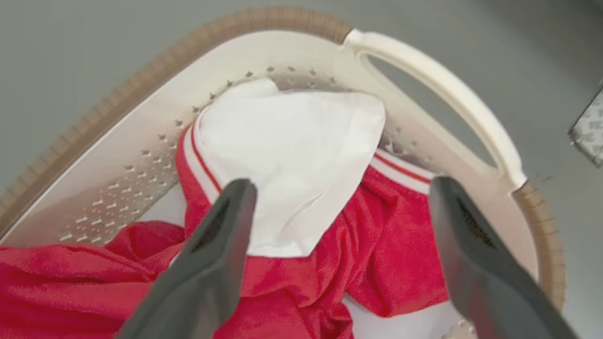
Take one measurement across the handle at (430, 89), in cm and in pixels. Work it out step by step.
True size ≈ 10.5 cm
Opposite edges: (356, 29), (521, 162)
Size in the image = sqrt((521 - 356)^2 + (162 - 29)^2) = 212 px
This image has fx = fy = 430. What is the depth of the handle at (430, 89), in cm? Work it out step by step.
Distance from the camera = focal length * true size / size in the image = 430 * 10.5 / 212 = 21.3 cm
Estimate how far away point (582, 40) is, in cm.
40.3
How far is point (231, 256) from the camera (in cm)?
8.8
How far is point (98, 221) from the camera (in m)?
0.261
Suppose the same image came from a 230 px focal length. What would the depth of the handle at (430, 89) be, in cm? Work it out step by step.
Distance from the camera = focal length * true size / size in the image = 230 * 10.5 / 212 = 11.4 cm
